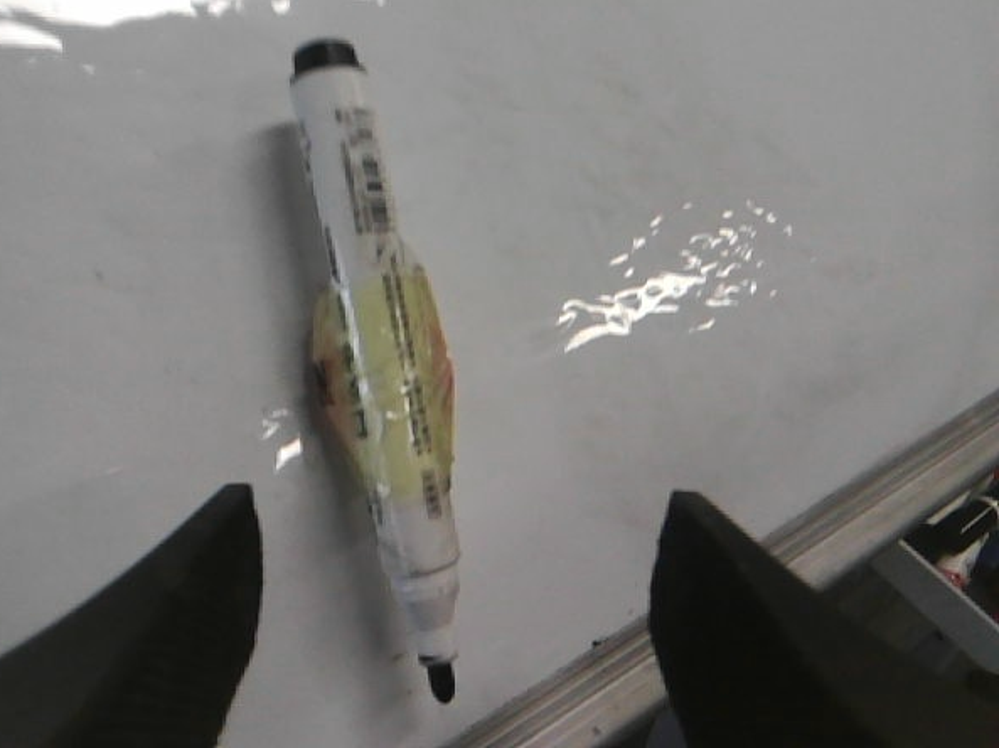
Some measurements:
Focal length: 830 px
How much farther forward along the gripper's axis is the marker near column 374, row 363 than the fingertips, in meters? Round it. 0.04
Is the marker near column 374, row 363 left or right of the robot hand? left
